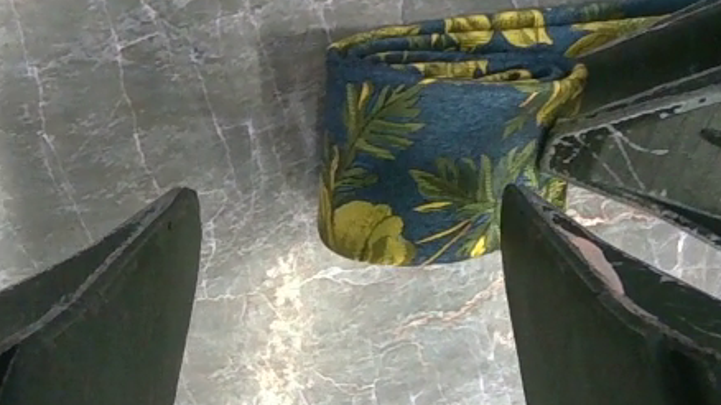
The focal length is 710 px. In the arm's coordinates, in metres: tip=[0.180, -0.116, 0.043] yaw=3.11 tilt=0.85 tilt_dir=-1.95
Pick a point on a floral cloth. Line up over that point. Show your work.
Floral cloth: pixel (450, 89)
Going straight down, the gripper lands at: (335, 197)
Error right in the image ≈ 0.020 m
Error up in the image ≈ 0.024 m
Image right, in the arm's axes = (cos(yaw), sin(yaw)) = (cos(3.11), sin(3.11)) = (-1.000, 0.032)
Image up, in the arm's axes = (-sin(yaw), cos(yaw)) = (-0.032, -1.000)
Move = error right × image right + error up × image up = 0.020 × (-1.000, 0.032) + 0.024 × (-0.032, -1.000) = (-0.021, -0.023) m
Target = tip + move = (0.180, -0.116) + (-0.021, -0.023) = (0.159, -0.139) m
Distance to move = √((-0.021)² + (-0.023)²) = 0.031 m
Lined up before moving (within 0.02 m)? 0.031 ≥ 0.02, so no
